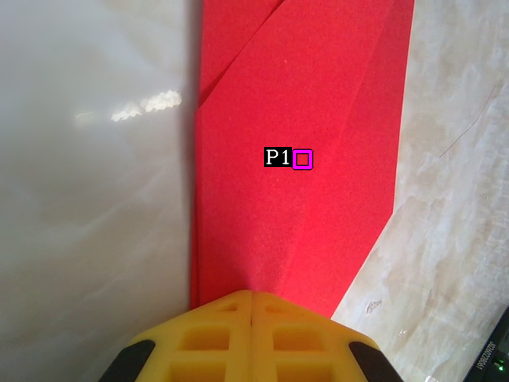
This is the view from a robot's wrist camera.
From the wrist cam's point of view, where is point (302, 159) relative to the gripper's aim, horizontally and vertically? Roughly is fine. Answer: right 15 millimeters and up 39 millimeters
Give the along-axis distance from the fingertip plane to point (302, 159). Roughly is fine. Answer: about 22 millimeters
